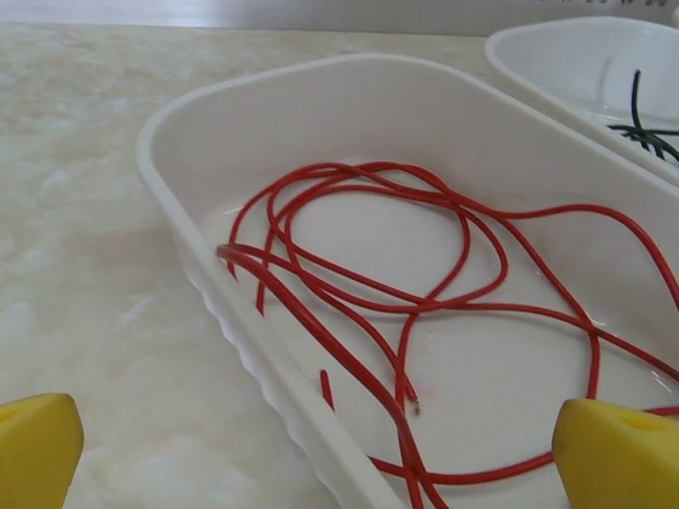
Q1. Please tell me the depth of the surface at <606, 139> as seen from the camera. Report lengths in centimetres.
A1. 20.1

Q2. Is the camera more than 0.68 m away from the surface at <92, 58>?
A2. No

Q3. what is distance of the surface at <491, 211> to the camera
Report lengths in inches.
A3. 9.2

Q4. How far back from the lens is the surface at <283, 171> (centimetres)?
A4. 24.4

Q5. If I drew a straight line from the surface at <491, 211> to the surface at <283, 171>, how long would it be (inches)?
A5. 4.1

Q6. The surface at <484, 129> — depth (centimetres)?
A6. 22.9

